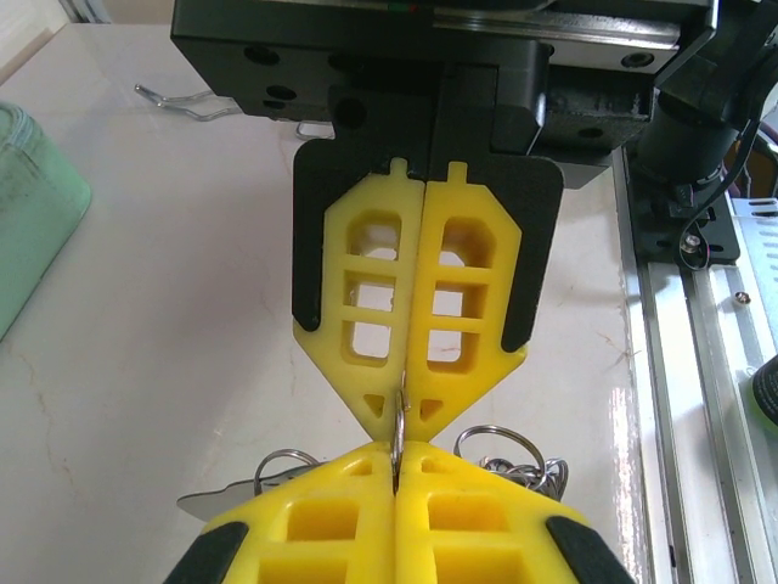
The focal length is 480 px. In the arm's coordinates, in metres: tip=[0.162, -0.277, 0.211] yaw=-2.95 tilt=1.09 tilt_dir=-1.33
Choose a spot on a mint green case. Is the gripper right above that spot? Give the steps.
Mint green case: pixel (44, 195)
Where the gripper would land: (432, 579)
Gap right in the image ≈ -0.301 m
Gap up in the image ≈ 0.266 m
Image right, in the arm's axes = (cos(yaw), sin(yaw)) = (cos(-2.95), sin(-2.95)) = (-0.982, -0.190)
Image up, in the arm's axes = (-sin(yaw), cos(yaw)) = (0.190, -0.982)
Move = gap right × image right + gap up × image up = -0.301 × (-0.982, -0.190) + 0.266 × (0.190, -0.982) = (0.346, -0.204) m
Goal = tip + move = (0.162, -0.277) + (0.346, -0.204) = (0.508, -0.481) m
Length of the move = √(0.346² + (-0.204)²) = 0.402 m
Lined up (within 0.02 m)? 0.402 ≥ 0.02, so no
